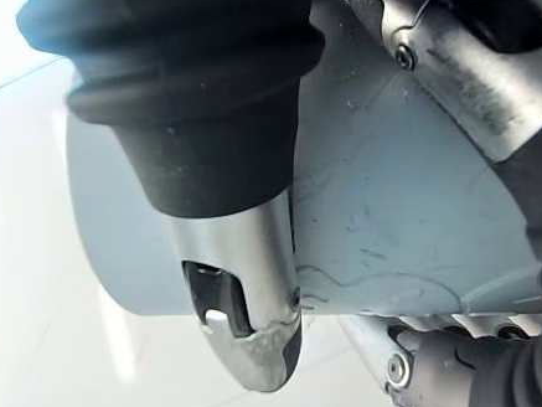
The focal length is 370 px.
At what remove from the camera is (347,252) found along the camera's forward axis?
0.263 feet

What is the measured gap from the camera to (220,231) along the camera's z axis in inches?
2.61

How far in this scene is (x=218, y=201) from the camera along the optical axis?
63 millimetres

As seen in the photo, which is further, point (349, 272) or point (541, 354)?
point (349, 272)

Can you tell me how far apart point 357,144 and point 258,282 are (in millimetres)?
34

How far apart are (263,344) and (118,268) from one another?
3.7cm

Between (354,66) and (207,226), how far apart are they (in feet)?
0.143

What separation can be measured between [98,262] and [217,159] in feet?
0.155

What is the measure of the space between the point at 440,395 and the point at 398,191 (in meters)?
0.042

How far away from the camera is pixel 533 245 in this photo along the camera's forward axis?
5.6cm

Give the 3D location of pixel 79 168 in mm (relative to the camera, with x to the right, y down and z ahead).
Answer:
(-42, -8, 85)

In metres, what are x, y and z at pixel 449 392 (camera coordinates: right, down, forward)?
(0.036, 0.038, 0.074)

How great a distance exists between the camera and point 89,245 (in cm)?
8.8

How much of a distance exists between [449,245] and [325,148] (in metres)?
0.032

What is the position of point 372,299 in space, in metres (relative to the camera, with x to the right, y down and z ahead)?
(0.023, 0.022, 0.084)

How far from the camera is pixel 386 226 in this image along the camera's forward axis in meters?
0.077

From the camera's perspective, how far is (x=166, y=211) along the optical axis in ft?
0.218

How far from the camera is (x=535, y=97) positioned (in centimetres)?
5.0

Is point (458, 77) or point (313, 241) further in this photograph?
point (313, 241)

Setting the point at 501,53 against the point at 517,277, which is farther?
the point at 517,277

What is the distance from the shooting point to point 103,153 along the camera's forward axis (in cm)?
8.2
